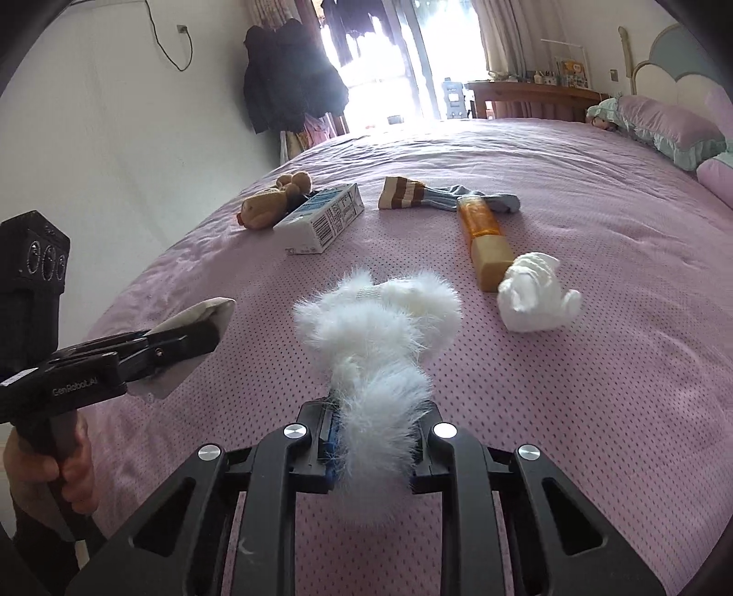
the wooden desk at pixel (532, 96) z-depth (inches) = 49.1
camera depth of the crumpled white tissue at pixel (533, 298) (inches) = 5.1
depth at the white carton at pixel (321, 220) (inches) = 10.9
closer: the spot at pixel (140, 168) or the spot at pixel (277, 125) = spot at pixel (140, 168)
